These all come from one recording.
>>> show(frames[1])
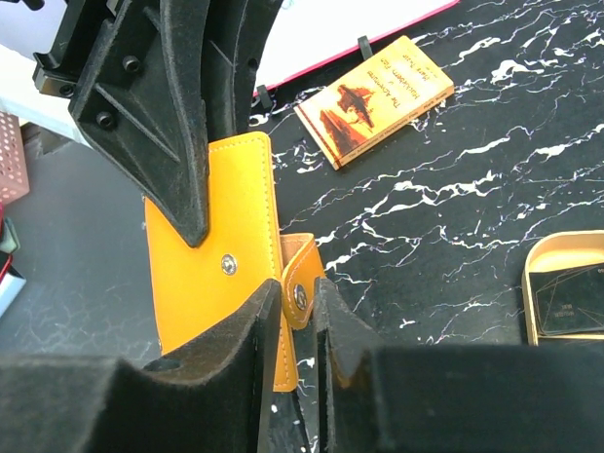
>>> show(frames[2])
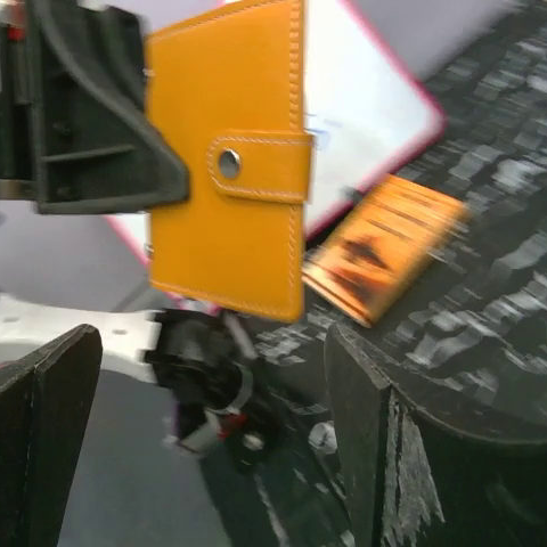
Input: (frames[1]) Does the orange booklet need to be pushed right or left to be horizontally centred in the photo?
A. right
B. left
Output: B.
